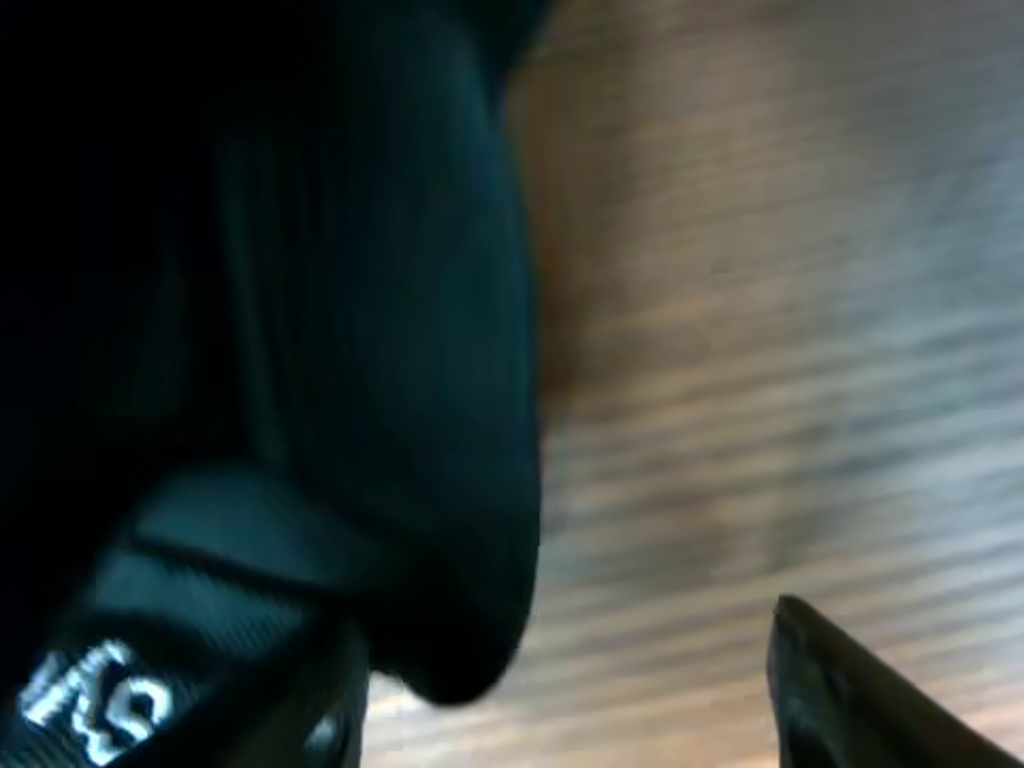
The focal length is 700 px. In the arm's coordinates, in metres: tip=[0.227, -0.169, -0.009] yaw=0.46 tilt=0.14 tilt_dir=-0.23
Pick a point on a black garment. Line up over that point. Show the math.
Black garment: pixel (212, 280)
Spot straight below the gripper: (563, 595)
Error right in the picture ≈ -0.036 m
Error up in the picture ≈ 0.050 m
Picture right, in the arm's axes = (cos(yaw), sin(yaw)) = (cos(0.46), sin(0.46)) = (0.896, 0.444)
Picture up, in the arm's axes = (-sin(yaw), cos(yaw)) = (-0.444, 0.896)
Move = error right × picture right + error up × picture up = -0.036 × (0.896, 0.444) + 0.050 × (-0.444, 0.896) = (-0.054, 0.029) m
Goal = tip + move = (0.227, -0.169) + (-0.054, 0.029) = (0.173, -0.140) m
Length of the move = √((-0.054)² + 0.029²) = 0.061 m
Lined up to begin with (within 0.02 m)? 0.061 ≥ 0.02, so no
